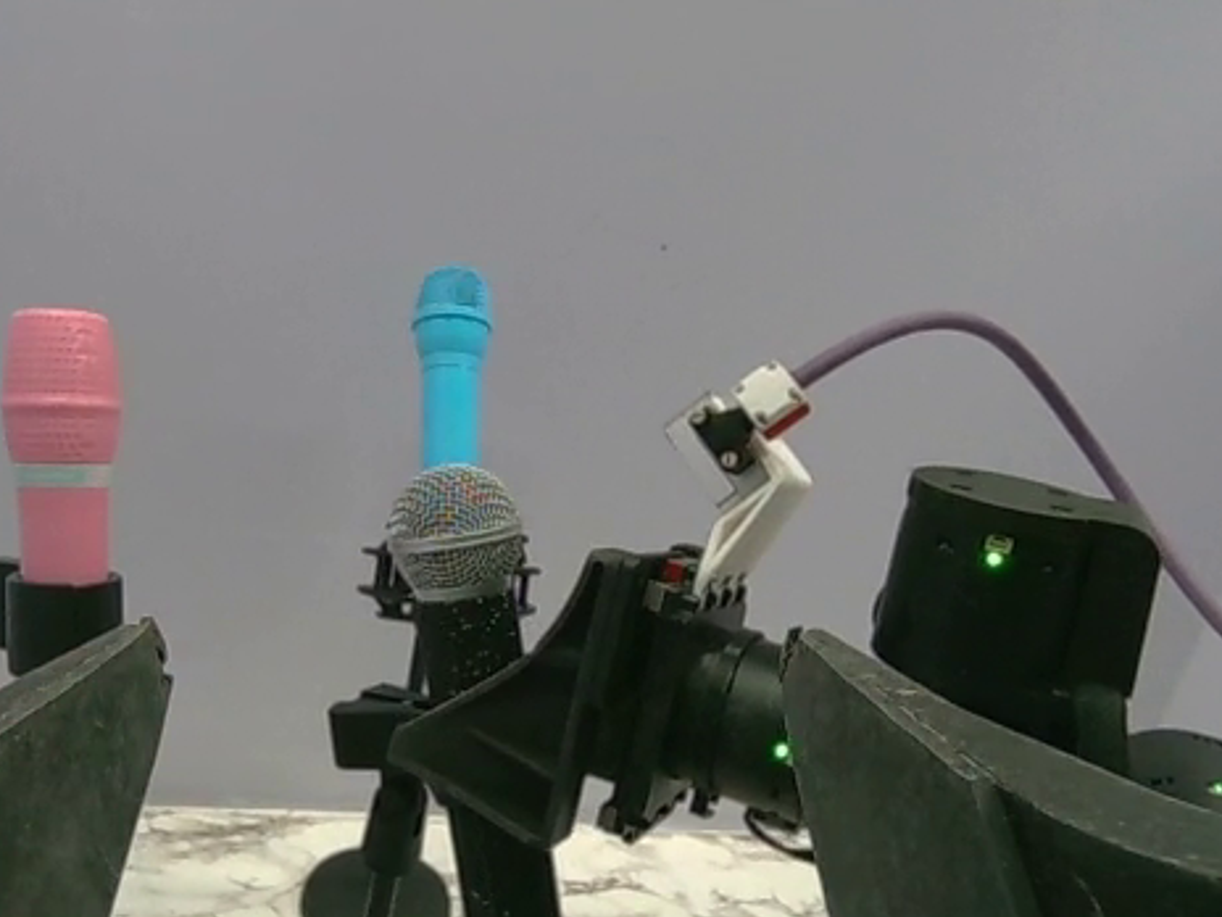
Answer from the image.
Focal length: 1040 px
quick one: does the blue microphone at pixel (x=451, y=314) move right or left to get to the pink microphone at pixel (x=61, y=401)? left
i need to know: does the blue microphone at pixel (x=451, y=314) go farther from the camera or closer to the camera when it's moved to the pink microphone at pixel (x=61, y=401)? closer
